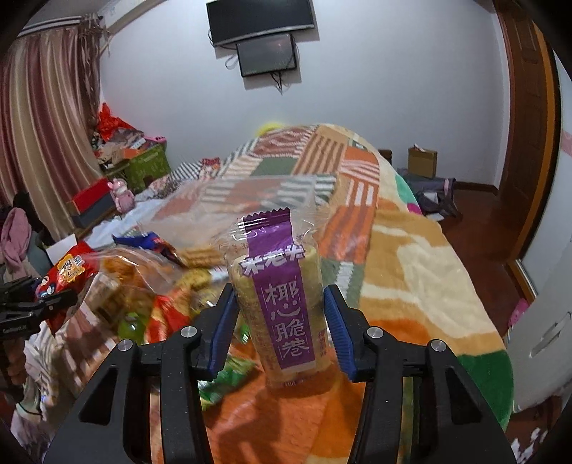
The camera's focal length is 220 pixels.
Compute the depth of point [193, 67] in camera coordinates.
Approximately 1255 mm
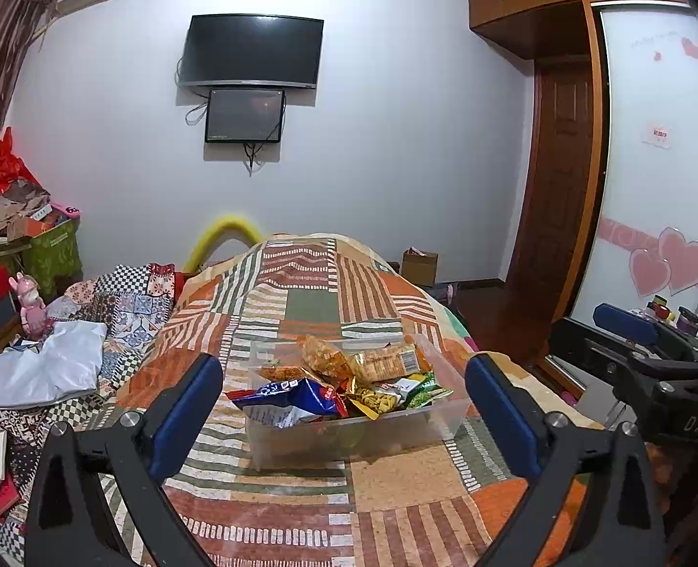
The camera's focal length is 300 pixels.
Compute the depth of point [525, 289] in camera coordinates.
Approximately 2072 mm
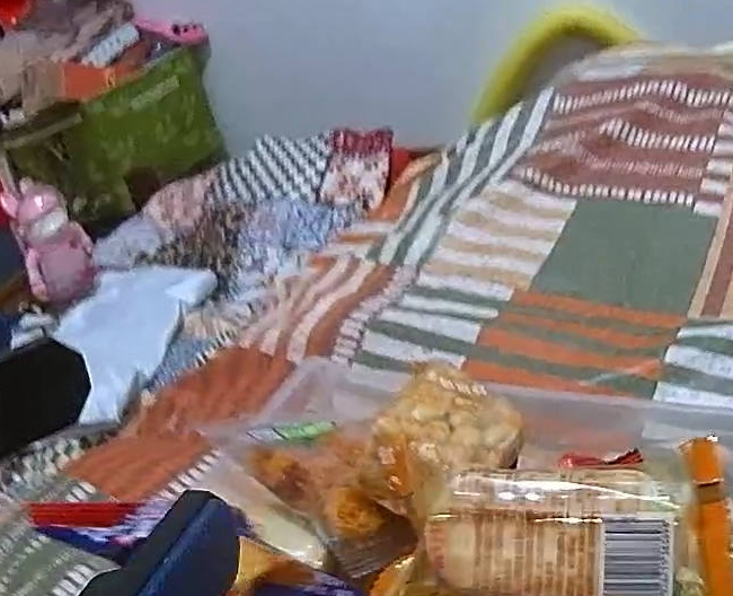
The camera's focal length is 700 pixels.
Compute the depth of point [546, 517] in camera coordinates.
Approximately 184 mm
